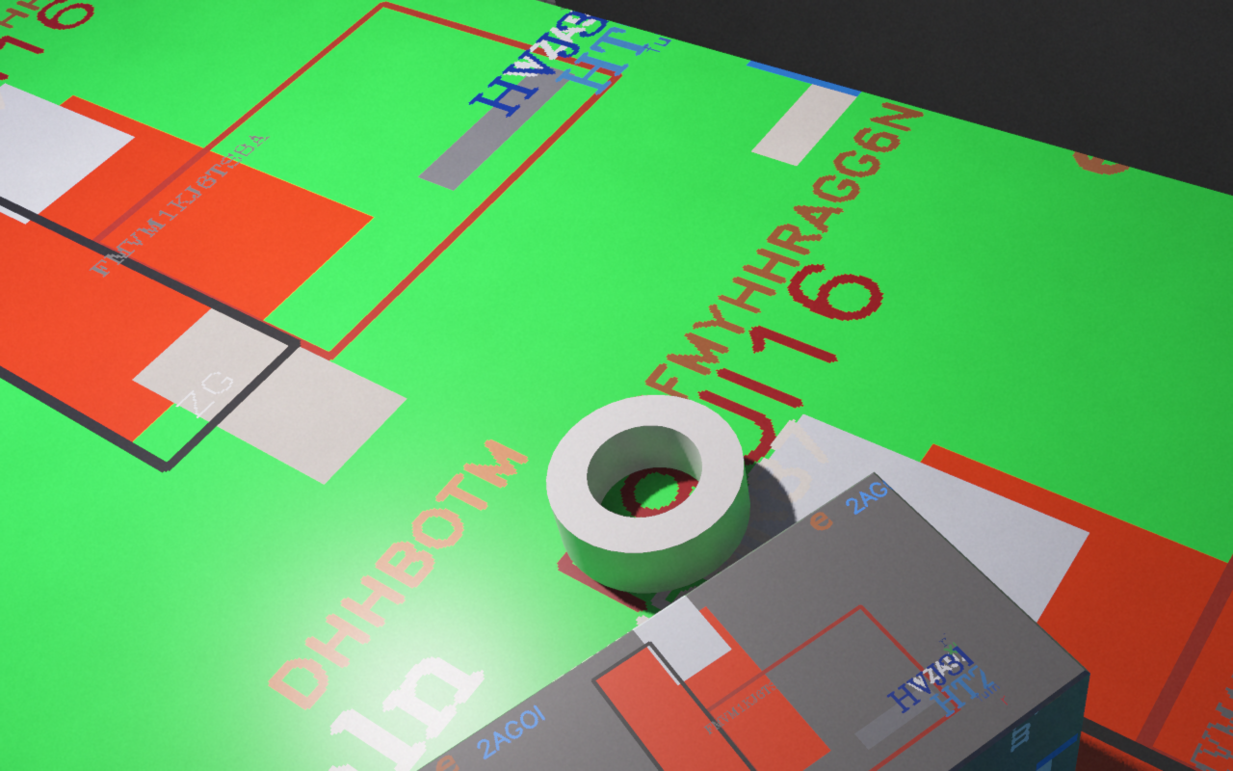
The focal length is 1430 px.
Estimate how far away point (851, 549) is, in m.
0.30
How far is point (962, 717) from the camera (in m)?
0.27
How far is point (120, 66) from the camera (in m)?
0.61
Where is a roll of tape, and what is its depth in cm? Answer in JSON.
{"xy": [660, 539], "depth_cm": 37.5}
